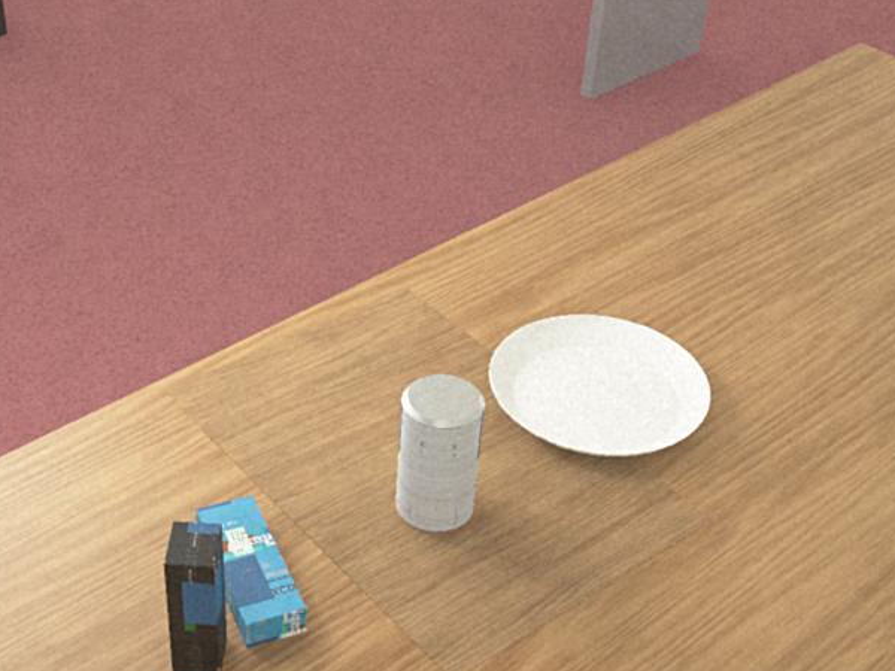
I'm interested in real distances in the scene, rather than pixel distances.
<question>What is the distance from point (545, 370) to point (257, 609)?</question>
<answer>41.6 centimeters</answer>
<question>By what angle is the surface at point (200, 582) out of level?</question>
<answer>90°</answer>
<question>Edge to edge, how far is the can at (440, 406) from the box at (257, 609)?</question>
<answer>11.5 centimeters</answer>
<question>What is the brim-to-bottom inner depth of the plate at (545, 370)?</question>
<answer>1.9 centimeters</answer>
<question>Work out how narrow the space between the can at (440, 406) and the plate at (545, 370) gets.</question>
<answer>8.3 centimeters</answer>
